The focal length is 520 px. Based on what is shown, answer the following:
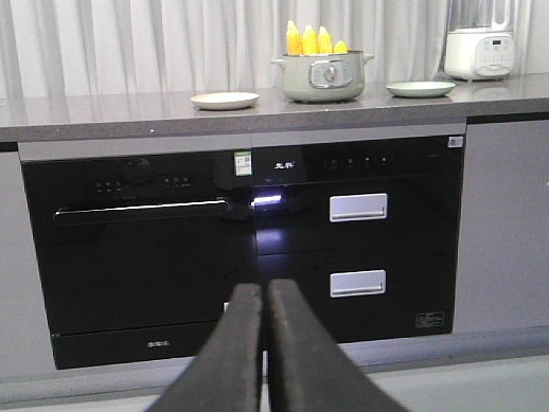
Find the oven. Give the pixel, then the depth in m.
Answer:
(138, 261), 1.430 m

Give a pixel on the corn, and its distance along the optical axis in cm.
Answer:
(313, 41), 157.6 cm

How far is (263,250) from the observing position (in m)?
1.48

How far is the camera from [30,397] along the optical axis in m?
1.54

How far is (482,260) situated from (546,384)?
1.306 feet

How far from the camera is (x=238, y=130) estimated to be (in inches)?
53.42

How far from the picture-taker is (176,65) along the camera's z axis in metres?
1.88

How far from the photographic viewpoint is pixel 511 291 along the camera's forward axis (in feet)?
5.33

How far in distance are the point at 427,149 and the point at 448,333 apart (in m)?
0.59

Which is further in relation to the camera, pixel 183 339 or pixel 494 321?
pixel 494 321

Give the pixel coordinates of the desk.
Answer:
(95,117)

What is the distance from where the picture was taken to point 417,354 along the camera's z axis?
1.67 m

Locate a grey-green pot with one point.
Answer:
[322,79]

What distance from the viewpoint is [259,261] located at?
4.881ft

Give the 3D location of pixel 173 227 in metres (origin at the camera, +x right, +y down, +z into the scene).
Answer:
(-0.273, 0.057, 1.415)

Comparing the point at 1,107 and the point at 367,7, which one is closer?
the point at 1,107

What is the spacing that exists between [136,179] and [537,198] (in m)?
1.12

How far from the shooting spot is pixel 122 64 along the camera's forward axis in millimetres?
1880

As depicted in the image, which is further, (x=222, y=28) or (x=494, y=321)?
(x=222, y=28)

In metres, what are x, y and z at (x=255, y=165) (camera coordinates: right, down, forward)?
(-0.050, -0.107, 1.396)

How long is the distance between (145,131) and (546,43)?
158.5cm
